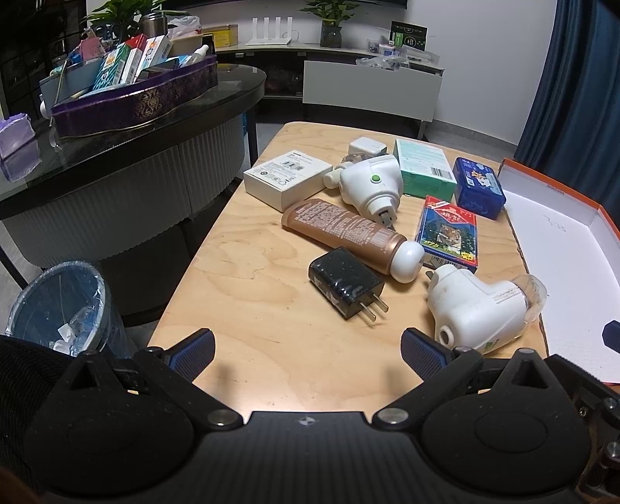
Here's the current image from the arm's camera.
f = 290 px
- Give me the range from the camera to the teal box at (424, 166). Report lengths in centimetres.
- Around 31.0 centimeters
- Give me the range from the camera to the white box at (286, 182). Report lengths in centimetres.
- Around 27.4 centimeters
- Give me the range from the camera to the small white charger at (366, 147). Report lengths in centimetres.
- Around 34.0 centimeters
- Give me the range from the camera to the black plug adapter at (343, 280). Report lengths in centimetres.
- Around 20.1 centimeters
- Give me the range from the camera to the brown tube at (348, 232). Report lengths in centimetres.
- Around 22.9 centimeters
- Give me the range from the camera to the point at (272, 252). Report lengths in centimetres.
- Around 24.6 centimeters
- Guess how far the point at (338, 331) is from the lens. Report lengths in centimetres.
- Around 19.8 centimeters
